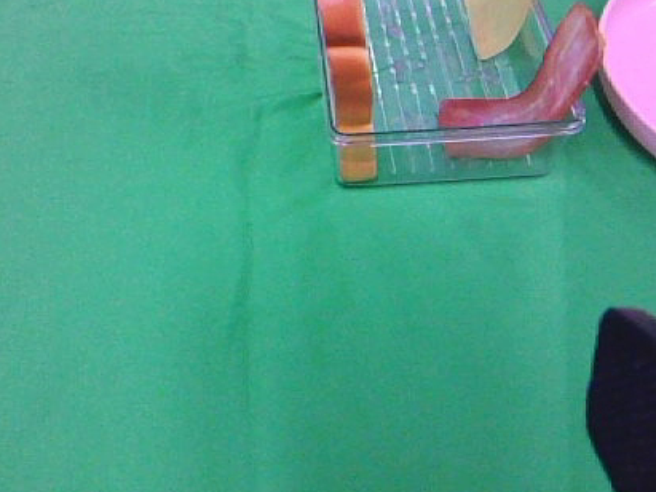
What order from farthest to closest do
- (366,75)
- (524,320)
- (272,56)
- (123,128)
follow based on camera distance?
(272,56) > (123,128) > (524,320) > (366,75)

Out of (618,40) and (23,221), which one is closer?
(23,221)

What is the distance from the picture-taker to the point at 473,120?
0.44m

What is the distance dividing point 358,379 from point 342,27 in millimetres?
165

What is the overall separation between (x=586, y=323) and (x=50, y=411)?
0.853ft

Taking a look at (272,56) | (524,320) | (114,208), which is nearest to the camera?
(524,320)

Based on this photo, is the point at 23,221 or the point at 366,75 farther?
the point at 23,221

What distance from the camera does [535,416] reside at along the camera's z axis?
0.38 meters

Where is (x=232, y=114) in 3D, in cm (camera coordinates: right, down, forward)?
(-5.9, -8.1, 47.5)

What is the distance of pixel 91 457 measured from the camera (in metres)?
0.36

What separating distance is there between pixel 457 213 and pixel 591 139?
9.8 centimetres

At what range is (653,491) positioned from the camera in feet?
0.37

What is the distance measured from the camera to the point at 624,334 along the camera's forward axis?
0.12 m

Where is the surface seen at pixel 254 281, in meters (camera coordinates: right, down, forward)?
(-0.038, 0.019, 0.411)

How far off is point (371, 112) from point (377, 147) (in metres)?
0.03

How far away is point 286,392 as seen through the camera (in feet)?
1.24

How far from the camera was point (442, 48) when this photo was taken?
0.51m

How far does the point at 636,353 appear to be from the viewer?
0.11m

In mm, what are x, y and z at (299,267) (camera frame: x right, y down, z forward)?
(-15, 11, 416)

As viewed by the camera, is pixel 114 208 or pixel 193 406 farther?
pixel 114 208

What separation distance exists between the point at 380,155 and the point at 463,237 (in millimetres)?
62

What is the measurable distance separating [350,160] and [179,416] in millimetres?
156

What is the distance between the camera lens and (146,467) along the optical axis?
0.36m
